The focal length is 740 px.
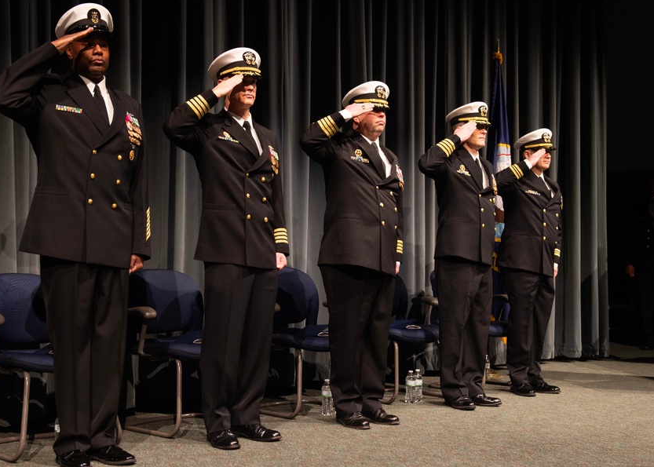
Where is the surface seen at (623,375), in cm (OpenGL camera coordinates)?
(230, -110, -568)

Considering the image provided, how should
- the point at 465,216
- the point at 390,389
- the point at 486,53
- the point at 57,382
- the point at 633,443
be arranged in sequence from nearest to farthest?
the point at 57,382, the point at 633,443, the point at 465,216, the point at 390,389, the point at 486,53

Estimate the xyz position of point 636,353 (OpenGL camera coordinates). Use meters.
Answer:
(3.01, -1.17, -7.13)

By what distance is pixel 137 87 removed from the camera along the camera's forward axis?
4304mm

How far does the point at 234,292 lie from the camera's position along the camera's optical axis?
3.25m

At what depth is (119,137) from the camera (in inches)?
115

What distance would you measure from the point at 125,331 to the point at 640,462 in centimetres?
216

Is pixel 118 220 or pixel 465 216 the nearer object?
pixel 118 220

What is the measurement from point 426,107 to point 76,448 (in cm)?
399

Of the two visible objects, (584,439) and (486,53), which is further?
(486,53)

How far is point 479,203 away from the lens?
4315mm

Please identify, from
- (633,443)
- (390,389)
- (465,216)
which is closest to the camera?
(633,443)

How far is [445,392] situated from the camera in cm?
429

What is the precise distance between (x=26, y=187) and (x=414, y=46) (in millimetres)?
3182

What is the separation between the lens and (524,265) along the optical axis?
15.3 ft

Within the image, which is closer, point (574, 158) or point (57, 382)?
point (57, 382)

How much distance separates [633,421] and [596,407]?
1.37 ft

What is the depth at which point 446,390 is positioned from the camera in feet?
14.1

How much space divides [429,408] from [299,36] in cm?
264

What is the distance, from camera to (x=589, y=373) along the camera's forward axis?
19.0ft

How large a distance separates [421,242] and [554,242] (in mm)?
1142

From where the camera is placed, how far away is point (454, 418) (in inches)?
155

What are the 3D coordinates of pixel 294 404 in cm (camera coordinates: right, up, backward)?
(-20, -102, -443)
